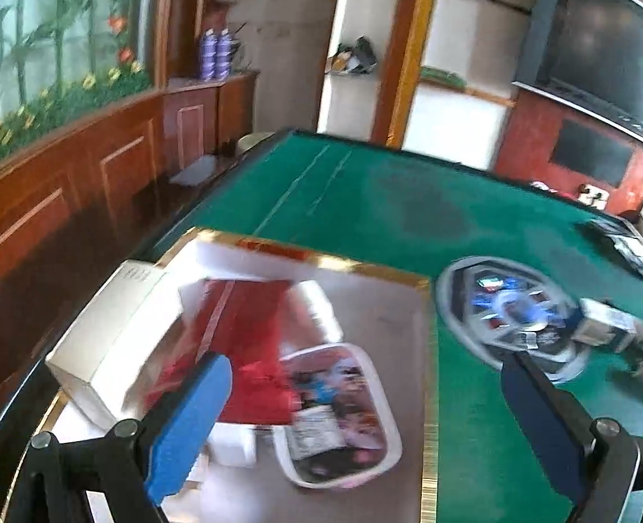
the surface at 382,34 z distance from camera (centimeters) = 128.0
the surface at 378,343 z distance from camera (centimeters) = 27.7
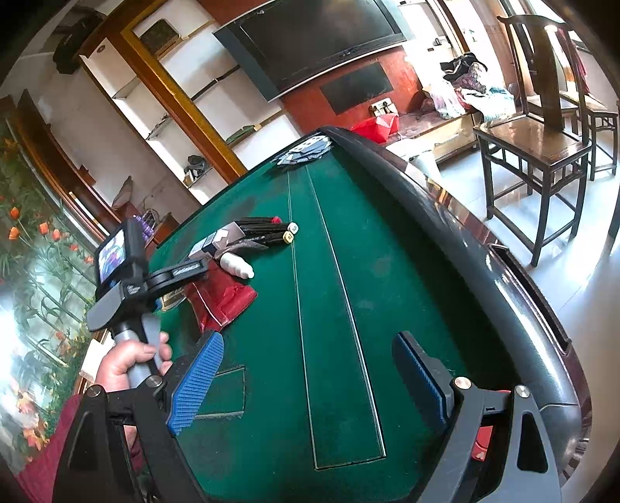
the surface at 218,236 z distance from camera (centimeters) = 37.6
the surface at 358,127 z distance from camera (centimeters) = 131.4
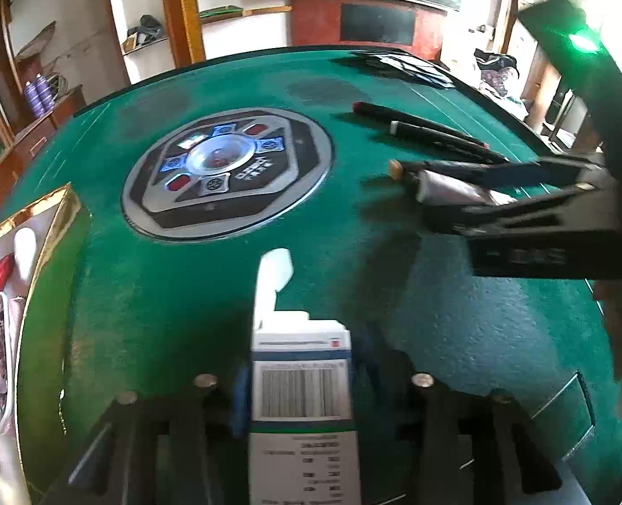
the surface at 225,334 z distance from camera (centimeters) = 12.7
the surface at 189,395 z distance from camera (centimeters) = 7.1
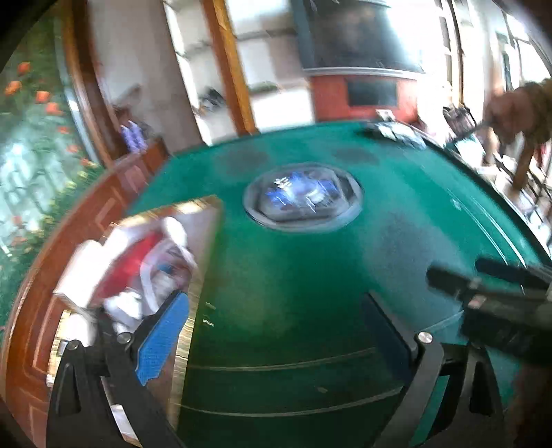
the surface at 301,314 z distance from camera (centimeters) = 19.1
the surface at 251,51 z distance from camera (centimeters) = 111.4
